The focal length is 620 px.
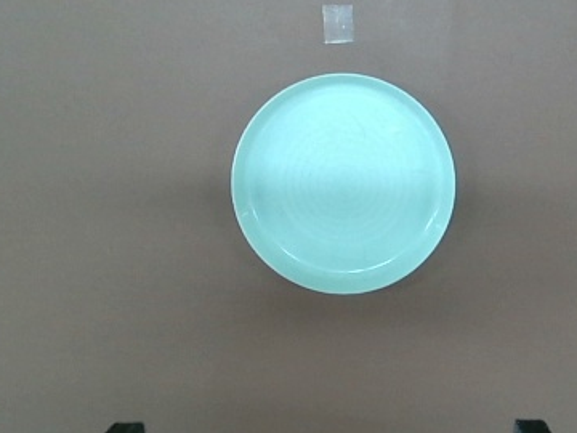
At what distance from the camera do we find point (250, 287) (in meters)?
0.556

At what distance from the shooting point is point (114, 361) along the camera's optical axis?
0.585 metres

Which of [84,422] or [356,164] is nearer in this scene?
[356,164]

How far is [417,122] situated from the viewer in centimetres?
50.1

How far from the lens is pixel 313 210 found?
53.2cm

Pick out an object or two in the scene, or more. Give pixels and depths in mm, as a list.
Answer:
- green plate (343, 185): 524 mm

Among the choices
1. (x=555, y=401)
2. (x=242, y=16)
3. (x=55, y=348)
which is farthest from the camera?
(x=55, y=348)

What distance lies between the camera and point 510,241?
1.705 ft

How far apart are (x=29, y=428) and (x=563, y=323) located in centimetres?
49.7

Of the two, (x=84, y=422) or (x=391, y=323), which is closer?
(x=391, y=323)

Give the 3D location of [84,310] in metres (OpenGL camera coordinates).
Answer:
(-0.178, -0.082, -0.577)

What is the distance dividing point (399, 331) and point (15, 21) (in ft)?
1.350

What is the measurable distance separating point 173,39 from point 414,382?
1.189 feet

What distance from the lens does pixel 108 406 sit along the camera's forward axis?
59.6cm

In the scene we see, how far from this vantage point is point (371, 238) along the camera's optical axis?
531mm

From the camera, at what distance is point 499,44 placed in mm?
485

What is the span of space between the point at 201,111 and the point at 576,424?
1.440 ft

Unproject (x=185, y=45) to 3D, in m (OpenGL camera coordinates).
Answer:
(-0.083, 0.139, -0.515)
